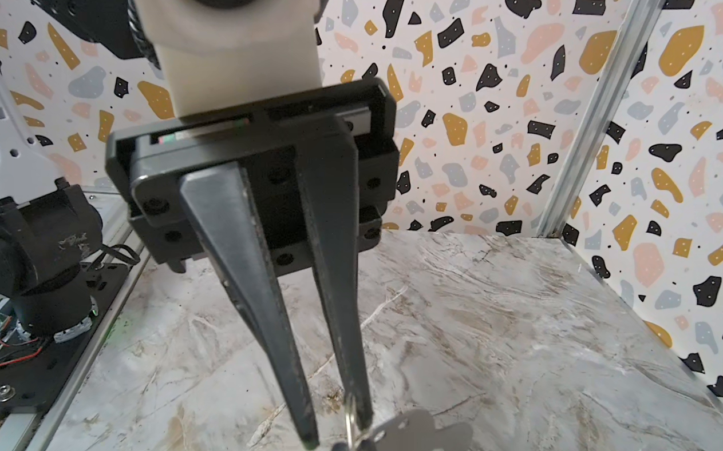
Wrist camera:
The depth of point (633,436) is 40.4 cm.
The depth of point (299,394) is 10.2 cm.
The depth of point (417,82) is 66.2 cm.
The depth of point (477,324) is 51.6 cm.
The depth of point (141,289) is 47.7 cm.
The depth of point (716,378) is 49.9 cm.
